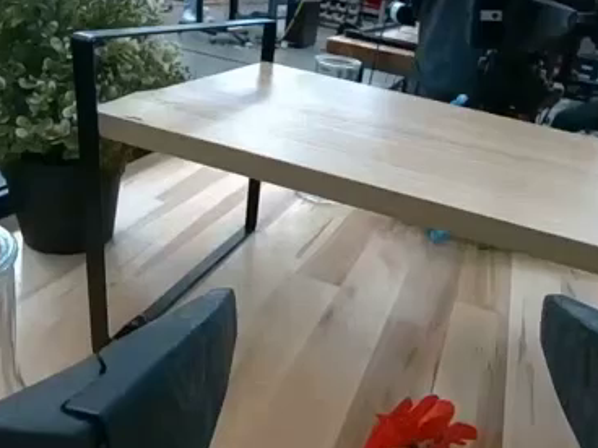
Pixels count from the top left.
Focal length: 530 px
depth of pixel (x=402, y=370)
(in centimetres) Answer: 33.0
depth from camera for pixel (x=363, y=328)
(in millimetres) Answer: 366
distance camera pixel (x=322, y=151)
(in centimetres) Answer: 24.9
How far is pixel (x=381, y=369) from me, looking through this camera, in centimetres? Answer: 33.1
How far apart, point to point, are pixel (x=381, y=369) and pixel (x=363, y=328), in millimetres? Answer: 41
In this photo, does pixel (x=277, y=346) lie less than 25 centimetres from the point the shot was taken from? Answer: No.
